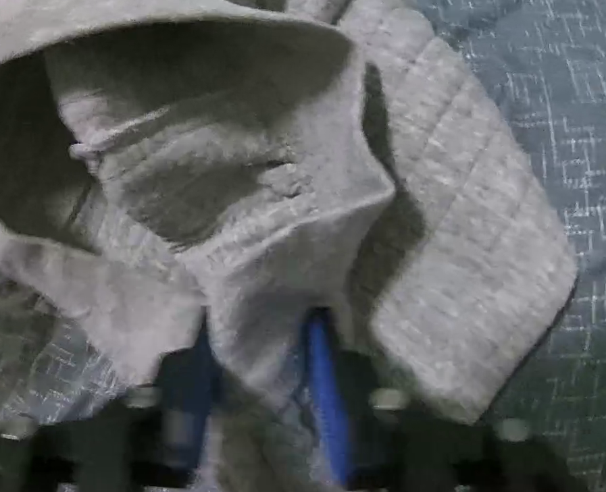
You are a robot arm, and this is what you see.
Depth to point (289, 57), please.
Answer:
11.9 cm.
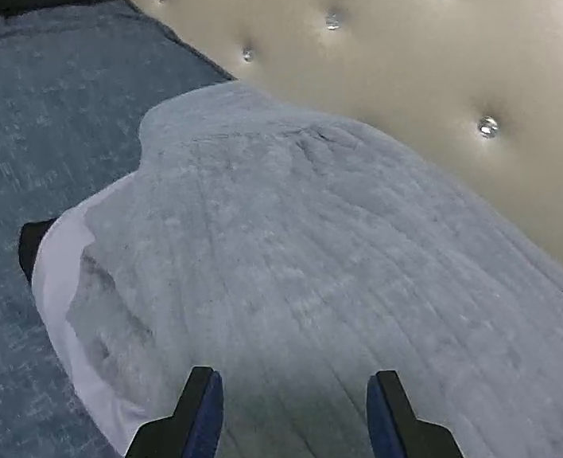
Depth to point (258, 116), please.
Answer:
24.3 cm.
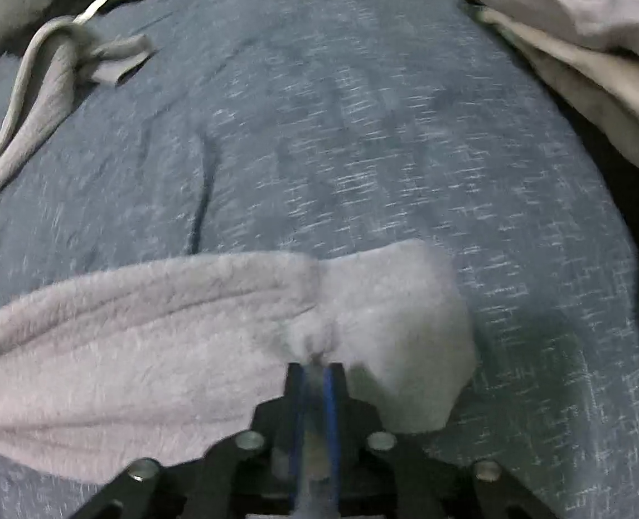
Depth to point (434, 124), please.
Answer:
20.7 cm.
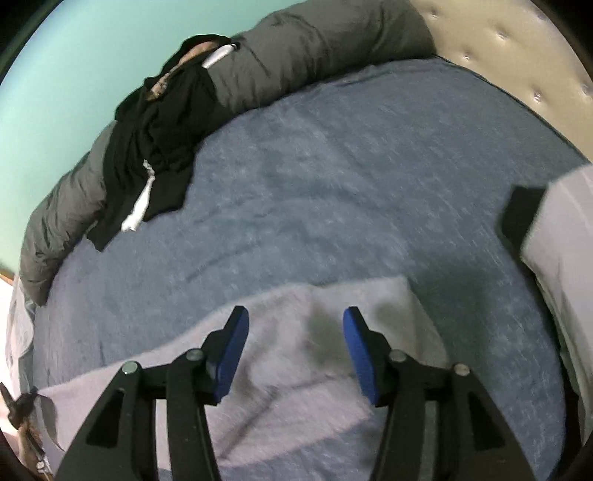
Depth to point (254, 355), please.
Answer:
17.8 cm.
